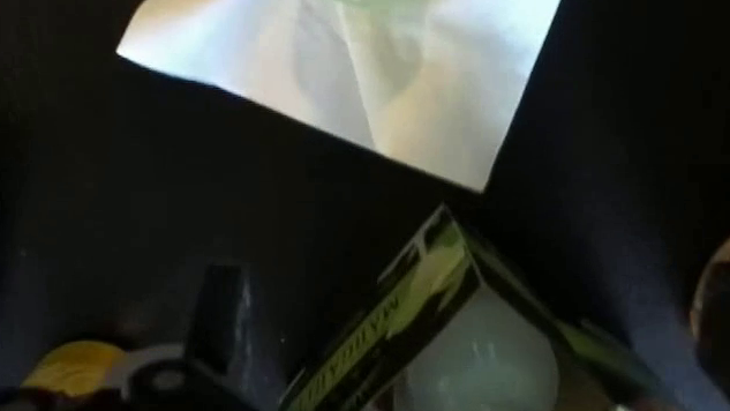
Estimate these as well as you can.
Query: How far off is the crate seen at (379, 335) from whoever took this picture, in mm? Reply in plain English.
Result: The z-distance from the camera to the crate seen at (379, 335) is 311 millimetres.
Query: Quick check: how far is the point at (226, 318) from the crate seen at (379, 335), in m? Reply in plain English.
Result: distance from the point at (226, 318) to the crate seen at (379, 335) is roughly 0.182 metres
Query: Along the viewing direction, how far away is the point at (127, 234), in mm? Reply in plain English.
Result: The estimated depth of the point at (127, 234) from the camera is 360 millimetres.
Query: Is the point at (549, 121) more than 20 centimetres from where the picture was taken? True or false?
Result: True.
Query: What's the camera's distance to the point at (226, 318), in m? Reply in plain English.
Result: The estimated depth of the point at (226, 318) from the camera is 0.133 metres.
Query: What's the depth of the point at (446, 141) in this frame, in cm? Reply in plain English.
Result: The camera sees the point at (446, 141) at a depth of 34.1 centimetres.
